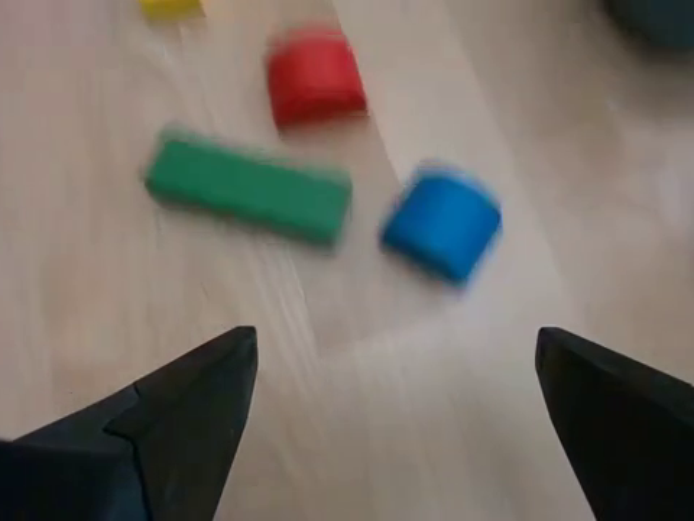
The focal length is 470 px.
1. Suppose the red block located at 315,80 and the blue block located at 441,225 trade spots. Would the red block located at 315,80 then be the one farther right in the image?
Yes.
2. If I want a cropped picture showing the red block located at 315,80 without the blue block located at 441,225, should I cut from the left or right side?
Right.
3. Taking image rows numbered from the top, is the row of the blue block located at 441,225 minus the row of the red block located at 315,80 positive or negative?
Positive.
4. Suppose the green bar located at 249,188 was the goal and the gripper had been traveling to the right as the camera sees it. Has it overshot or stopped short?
Overshot.
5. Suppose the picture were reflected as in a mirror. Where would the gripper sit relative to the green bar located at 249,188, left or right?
Left.
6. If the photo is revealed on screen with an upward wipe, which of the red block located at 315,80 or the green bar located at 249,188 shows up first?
The green bar.
